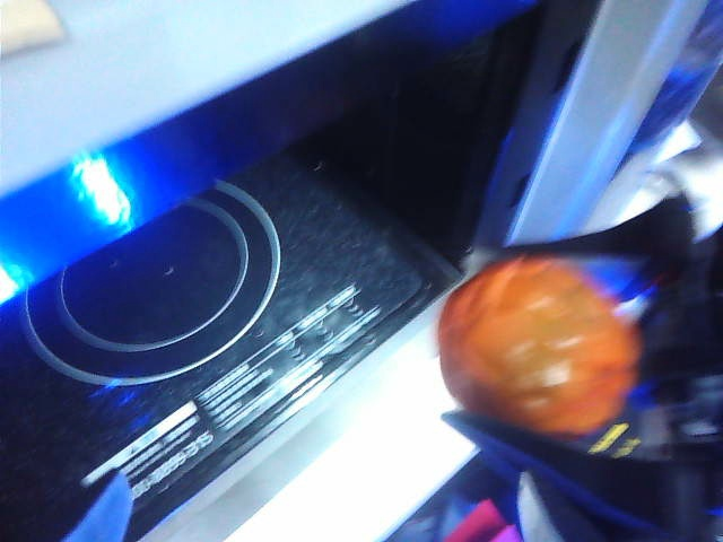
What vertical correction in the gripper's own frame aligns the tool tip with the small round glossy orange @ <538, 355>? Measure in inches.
Go 1.3 inches down.
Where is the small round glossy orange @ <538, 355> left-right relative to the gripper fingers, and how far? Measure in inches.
2.6 inches right, approximately.
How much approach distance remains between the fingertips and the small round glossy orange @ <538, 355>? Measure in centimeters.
8.0 centimeters.
